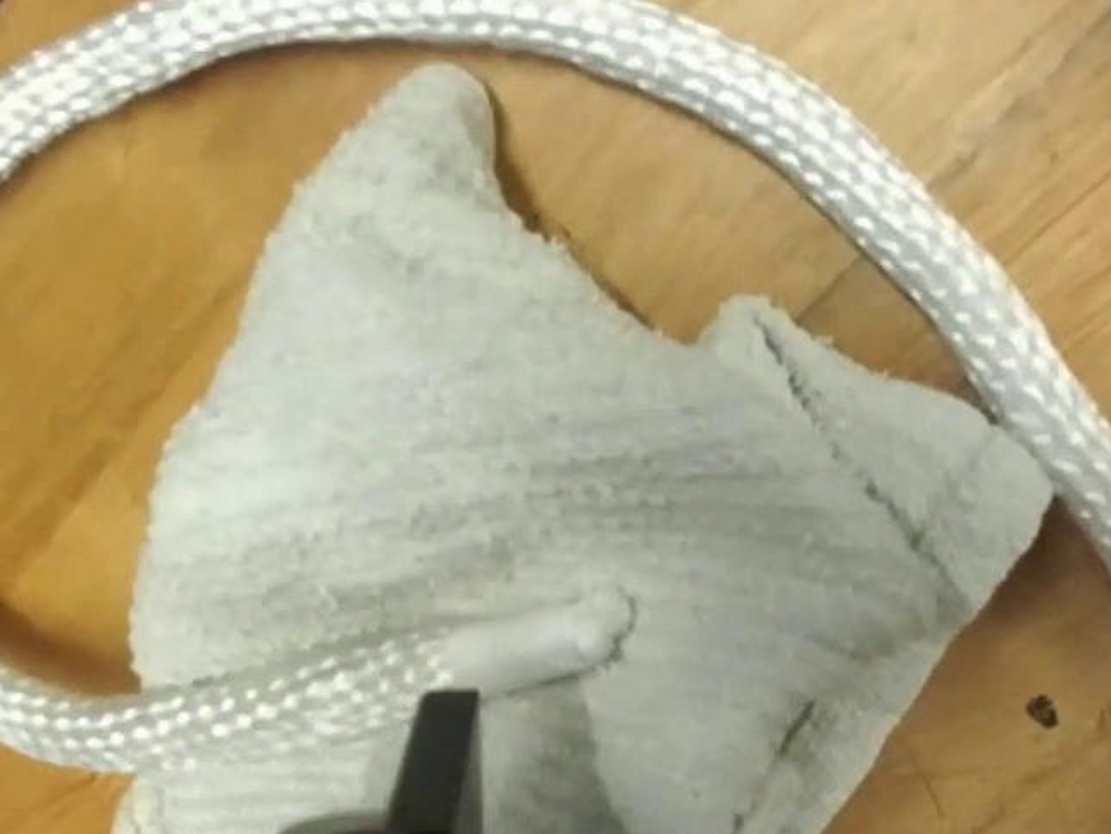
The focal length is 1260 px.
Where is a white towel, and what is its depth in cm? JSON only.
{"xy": [512, 488], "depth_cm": 18.1}
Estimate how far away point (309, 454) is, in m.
0.185
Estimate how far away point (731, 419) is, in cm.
17.4
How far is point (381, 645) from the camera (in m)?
0.193
